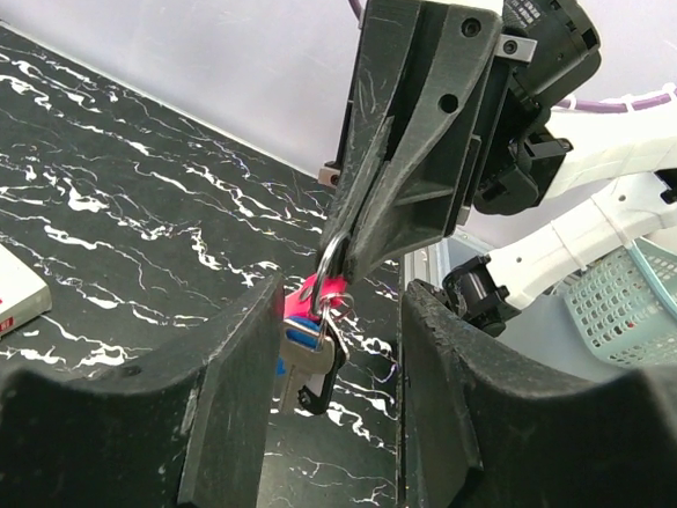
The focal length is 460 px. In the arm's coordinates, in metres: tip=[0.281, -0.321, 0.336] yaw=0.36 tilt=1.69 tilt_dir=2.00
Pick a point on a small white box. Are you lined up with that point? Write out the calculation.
Small white box: at (15, 294)
Going straight down, the gripper lands at: (316, 319)
Gap right in the image ≈ -0.159 m
Gap up in the image ≈ 0.141 m
Image right, in the arm's axes = (cos(yaw), sin(yaw)) = (cos(0.36), sin(0.36)) = (0.936, 0.352)
Image up, in the arm's axes = (-sin(yaw), cos(yaw)) = (-0.352, 0.936)
Move = gap right × image right + gap up × image up = -0.159 × (0.936, 0.352) + 0.141 × (-0.352, 0.936) = (-0.198, 0.076) m
Target = tip + move = (0.281, -0.321) + (-0.198, 0.076) = (0.083, -0.245) m
Length of the move = √((-0.198)² + 0.076²) = 0.212 m
Lined up (within 0.02 m)? 0.212 ≥ 0.02, so no
